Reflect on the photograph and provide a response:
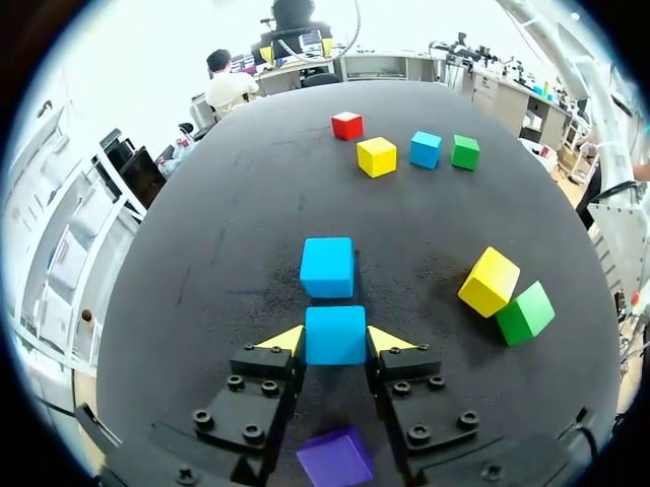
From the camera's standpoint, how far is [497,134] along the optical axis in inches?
10.37

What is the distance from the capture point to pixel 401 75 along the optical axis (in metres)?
1.79

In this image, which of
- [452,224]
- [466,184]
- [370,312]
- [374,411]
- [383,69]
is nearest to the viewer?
[374,411]

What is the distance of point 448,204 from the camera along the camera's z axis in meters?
0.18

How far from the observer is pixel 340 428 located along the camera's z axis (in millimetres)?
94

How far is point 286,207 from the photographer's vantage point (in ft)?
0.67

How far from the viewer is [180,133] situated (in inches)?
58.50

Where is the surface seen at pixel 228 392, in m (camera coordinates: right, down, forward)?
(-0.038, 0.051, 0.056)

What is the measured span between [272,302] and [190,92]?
299.3 centimetres

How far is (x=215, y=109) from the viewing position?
1396mm

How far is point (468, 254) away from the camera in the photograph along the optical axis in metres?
0.15

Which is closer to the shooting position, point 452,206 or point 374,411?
point 374,411

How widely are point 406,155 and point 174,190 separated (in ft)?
1.20

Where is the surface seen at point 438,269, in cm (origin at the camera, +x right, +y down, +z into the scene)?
(7.7, 1.6, 14.7)

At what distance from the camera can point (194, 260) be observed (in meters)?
0.18

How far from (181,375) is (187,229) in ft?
0.55

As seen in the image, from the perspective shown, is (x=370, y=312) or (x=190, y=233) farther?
(x=190, y=233)

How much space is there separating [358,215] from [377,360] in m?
0.13

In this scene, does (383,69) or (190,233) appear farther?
(383,69)

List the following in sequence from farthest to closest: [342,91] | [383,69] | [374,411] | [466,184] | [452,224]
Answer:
1. [383,69]
2. [342,91]
3. [466,184]
4. [452,224]
5. [374,411]

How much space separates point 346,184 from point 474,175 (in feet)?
0.51

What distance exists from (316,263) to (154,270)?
209mm

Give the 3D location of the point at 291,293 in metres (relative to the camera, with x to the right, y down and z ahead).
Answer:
(-0.031, 0.033, 0.152)
